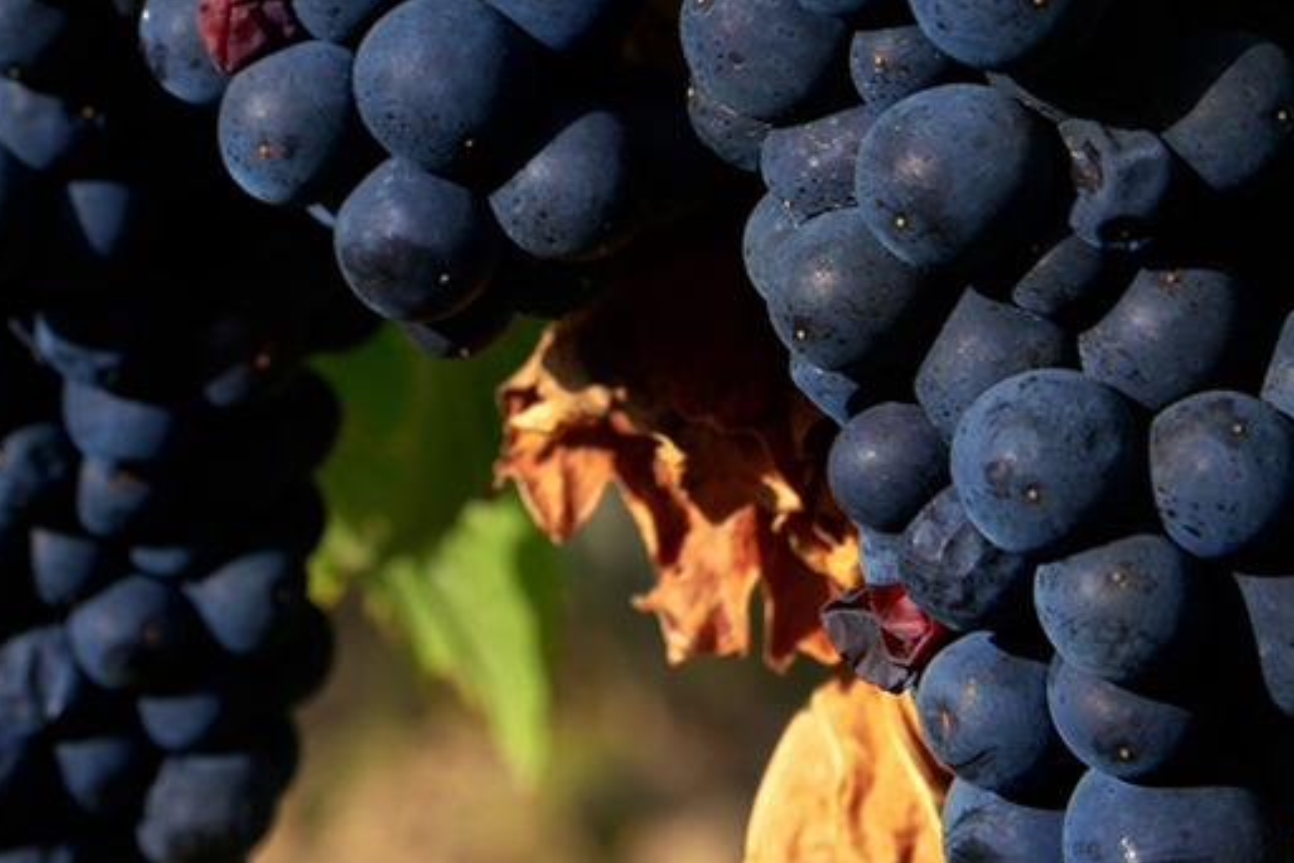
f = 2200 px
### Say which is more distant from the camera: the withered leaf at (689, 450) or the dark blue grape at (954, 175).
I'd go with the withered leaf.

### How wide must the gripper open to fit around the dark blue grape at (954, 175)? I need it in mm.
Best guess: 13 millimeters.

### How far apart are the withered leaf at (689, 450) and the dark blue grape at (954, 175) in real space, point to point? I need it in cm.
Around 5.1 centimeters, point to point.

